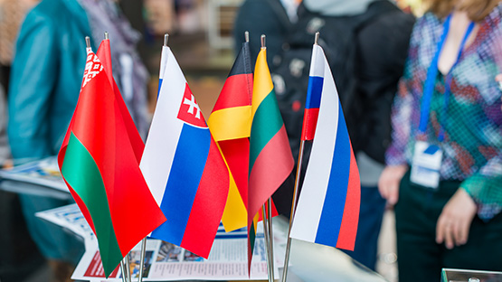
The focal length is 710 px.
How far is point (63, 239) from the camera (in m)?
0.900
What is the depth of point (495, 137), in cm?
95.7
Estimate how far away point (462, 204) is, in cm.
97.6
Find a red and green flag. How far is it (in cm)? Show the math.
Position in the image: (107, 169)
Endpoints: (89, 48), (119, 261)
Size in the image = √((119 − 89)² + (261 − 48)²) = 215 px
Actual size ≈ 21.4 cm
Distance = focal length × actual size / size in the image = 710 × 21.4 / 215 = 70.7 cm
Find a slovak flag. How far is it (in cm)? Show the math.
Position in the image: (184, 165)
Endpoints: (165, 46), (198, 254)
Size in the image = √((198 − 165)² + (254 − 46)²) = 211 px
Actual size ≈ 21.6 cm
Distance = focal length × actual size / size in the image = 710 × 21.6 / 211 = 72.7 cm
